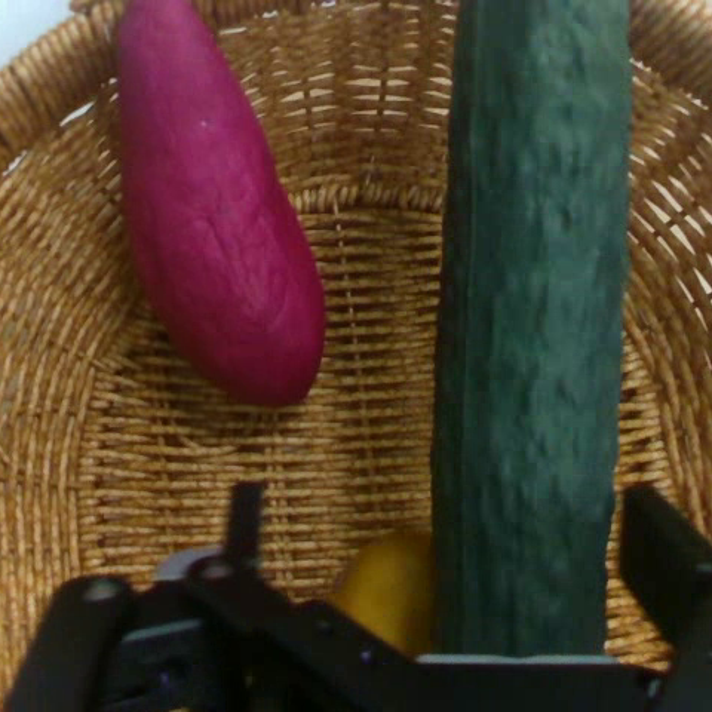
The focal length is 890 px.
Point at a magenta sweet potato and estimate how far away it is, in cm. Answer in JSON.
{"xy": [226, 267], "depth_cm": 21.4}
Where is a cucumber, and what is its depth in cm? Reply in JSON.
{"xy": [540, 119], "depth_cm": 16.5}
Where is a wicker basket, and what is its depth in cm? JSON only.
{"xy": [15, 433], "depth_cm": 24.9}
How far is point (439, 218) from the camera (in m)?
0.277
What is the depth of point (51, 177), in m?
0.238
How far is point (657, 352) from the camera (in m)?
0.262
